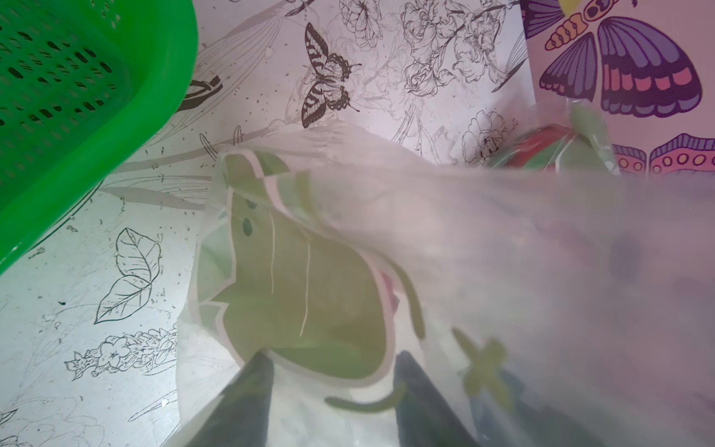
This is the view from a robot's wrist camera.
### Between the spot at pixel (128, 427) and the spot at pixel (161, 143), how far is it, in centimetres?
Approximately 20.5 centimetres

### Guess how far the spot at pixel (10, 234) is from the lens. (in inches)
Approximately 3.9 inches

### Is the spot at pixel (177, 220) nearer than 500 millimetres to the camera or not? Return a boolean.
True

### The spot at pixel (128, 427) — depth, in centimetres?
Approximately 20.5 centimetres

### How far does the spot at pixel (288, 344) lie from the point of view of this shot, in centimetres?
Approximately 18.3 centimetres

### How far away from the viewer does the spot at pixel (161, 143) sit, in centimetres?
Approximately 19.9 centimetres

